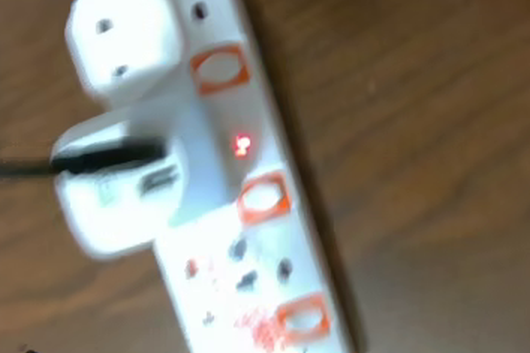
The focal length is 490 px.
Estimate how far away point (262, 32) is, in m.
0.211
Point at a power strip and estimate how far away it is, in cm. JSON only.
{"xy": [211, 204], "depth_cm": 17.5}
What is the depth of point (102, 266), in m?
0.250
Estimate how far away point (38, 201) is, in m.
0.252
